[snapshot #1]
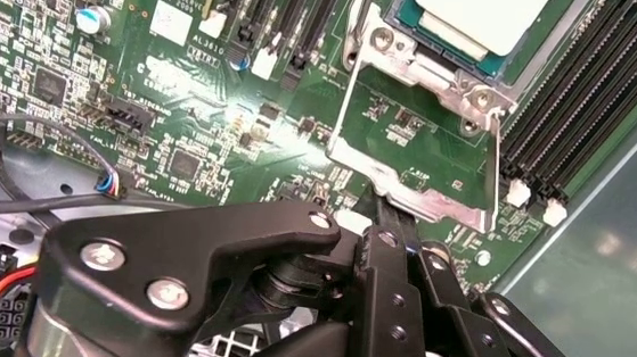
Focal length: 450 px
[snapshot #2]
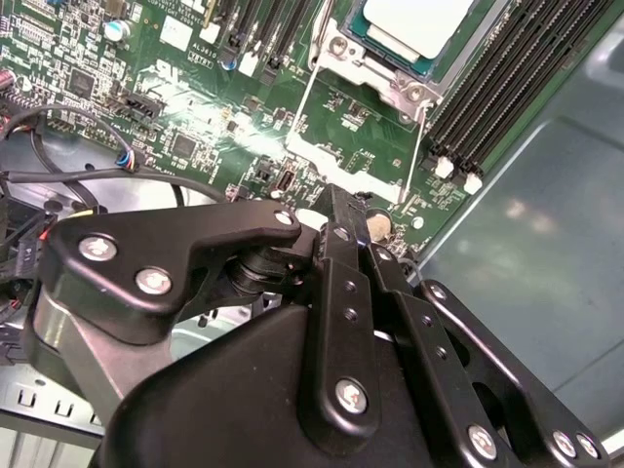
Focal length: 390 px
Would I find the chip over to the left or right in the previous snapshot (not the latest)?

left

